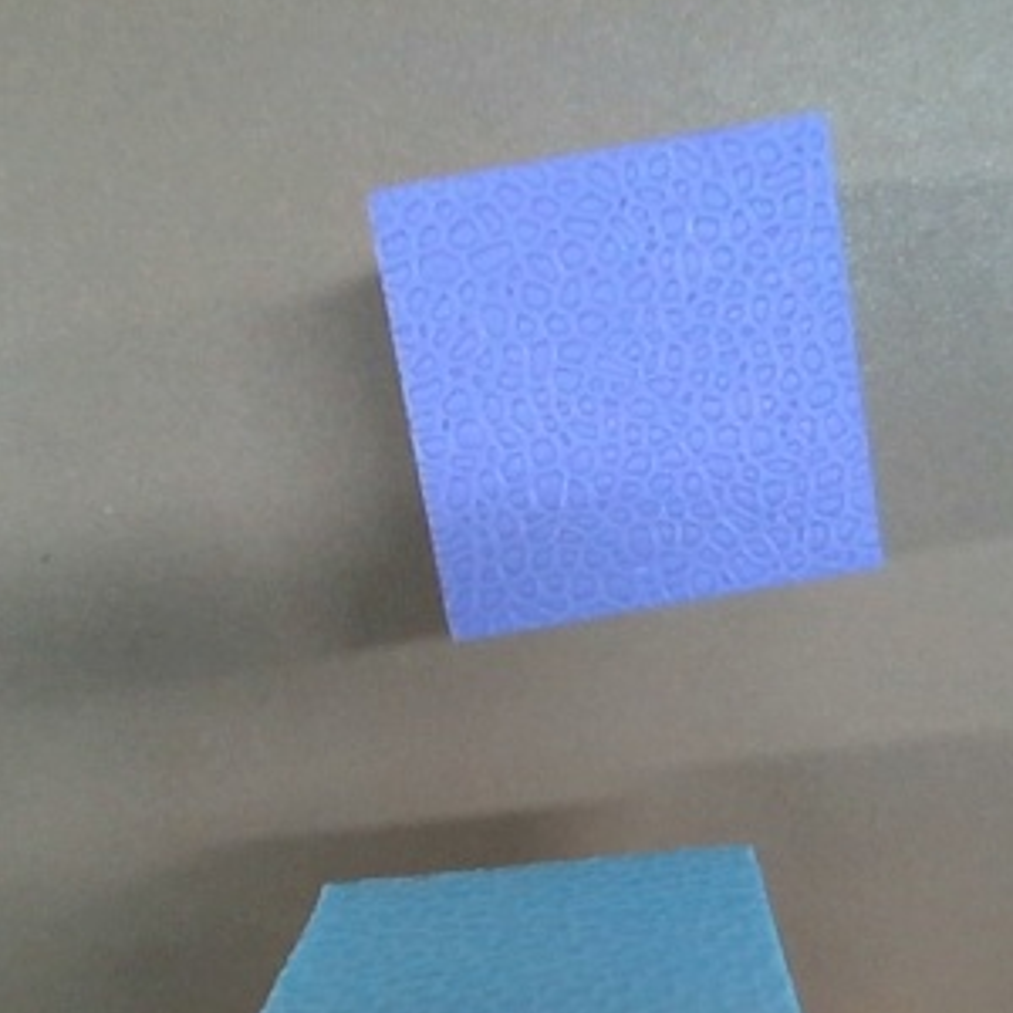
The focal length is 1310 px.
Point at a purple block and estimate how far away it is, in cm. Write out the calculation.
Pixel: (616, 319)
Edge pixels: (595, 154), (674, 603)
Apparent size = √((674 - 595)² + (603 - 154)²) = 456 px
True size ≈ 5.8 cm
Depth = focal length · true size / apparent size = 1310 · 5.8 / 456 = 16.7 cm
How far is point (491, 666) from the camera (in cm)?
23.8
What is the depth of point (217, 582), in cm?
23.3
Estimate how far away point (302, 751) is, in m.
0.241
